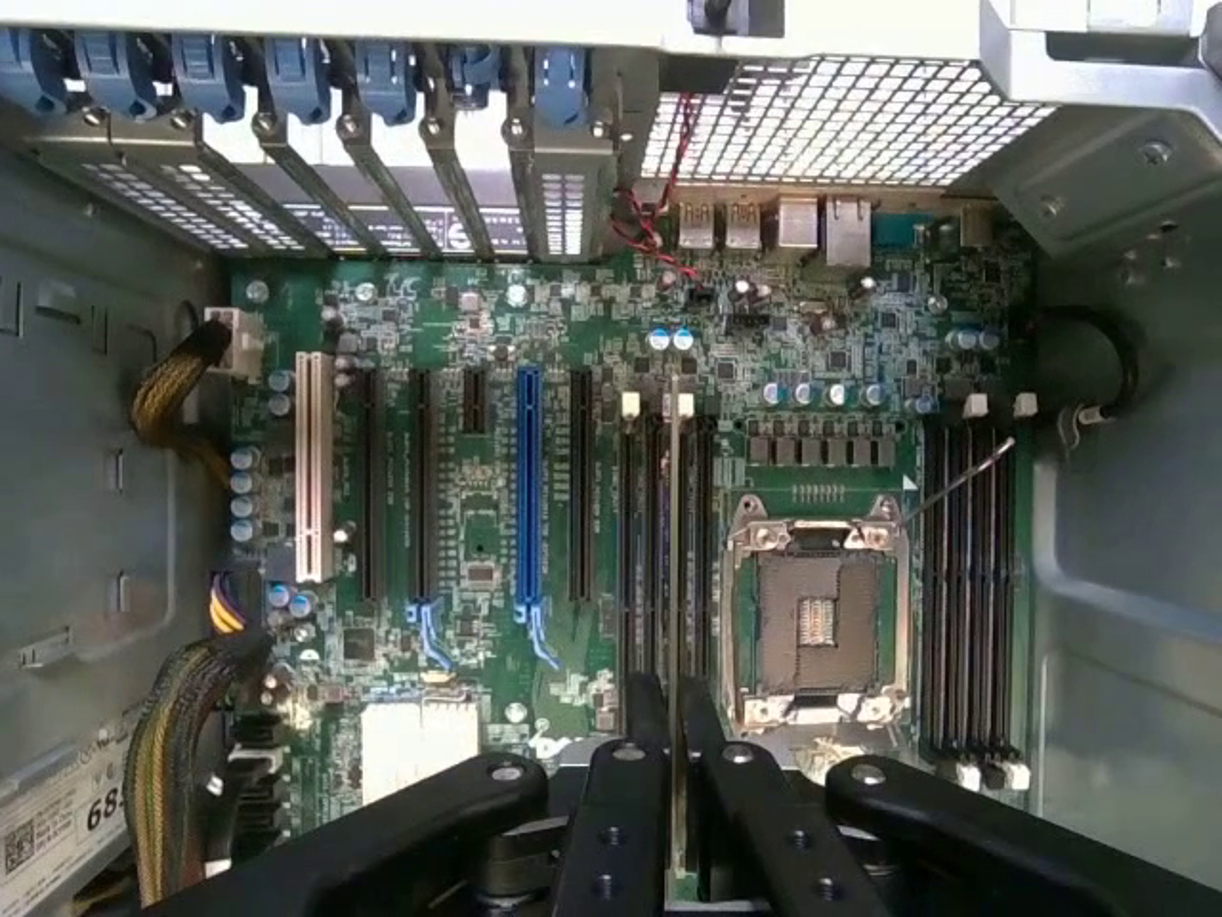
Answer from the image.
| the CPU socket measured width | 77 millimeters |
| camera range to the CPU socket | 303 millimeters |
